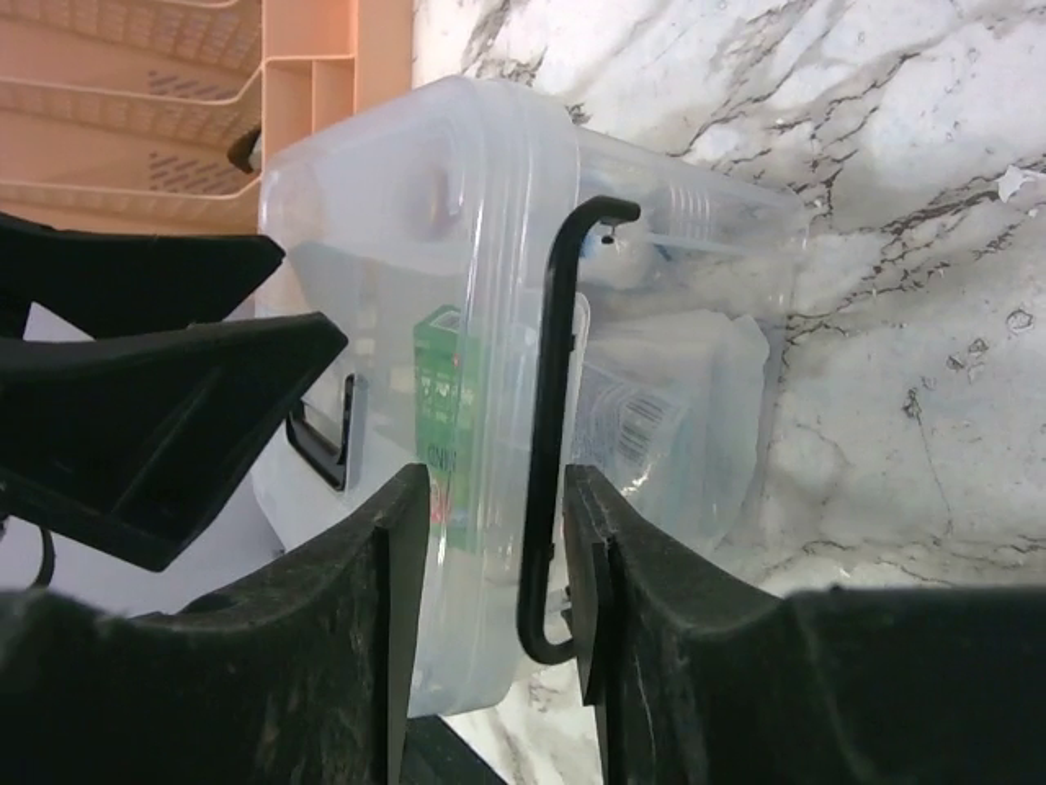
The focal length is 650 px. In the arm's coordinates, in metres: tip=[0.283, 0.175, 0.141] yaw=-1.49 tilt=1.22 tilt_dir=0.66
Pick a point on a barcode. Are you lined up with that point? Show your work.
Barcode: pixel (644, 412)
Spot straight below the gripper: (519, 472)
Error right in the picture ≈ -0.034 m (measured parallel to the ground, though from here the point appears right of the landing spot)
Error up in the picture ≈ 0.014 m
Picture right, in the arm's axes = (cos(yaw), sin(yaw)) = (cos(-1.49), sin(-1.49)) = (0.081, -0.997)
Picture up, in the arm's axes = (-sin(yaw), cos(yaw)) = (0.997, 0.081)
Move = error right × picture right + error up × picture up = -0.034 × (0.081, -0.997) + 0.014 × (0.997, 0.081) = (0.011, 0.035) m
Target = tip + move = (0.283, 0.175) + (0.011, 0.035) = (0.294, 0.210) m
Length of the move = √(0.011² + 0.035²) = 0.037 m
Lined up (within 0.02 m)? 0.037 ≥ 0.02, so no
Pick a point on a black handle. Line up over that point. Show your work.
Black handle: pixel (608, 211)
Spot straight below the gripper: (519, 472)
Error right in the picture ≈ 0.015 m
Error up in the picture ≈ 0.061 m
Picture right, in the arm's axes = (cos(yaw), sin(yaw)) = (cos(-1.49), sin(-1.49)) = (0.081, -0.997)
Picture up, in the arm's axes = (-sin(yaw), cos(yaw)) = (0.997, 0.081)
Move = error right × picture right + error up × picture up = 0.015 × (0.081, -0.997) + 0.061 × (0.997, 0.081) = (0.062, -0.010) m
Target = tip + move = (0.283, 0.175) + (0.062, -0.010) = (0.345, 0.165) m
Length of the move = √(0.062² + (-0.010)²) = 0.063 m
Lined up before moving (within 0.02 m)? 0.063 ≥ 0.02, so no
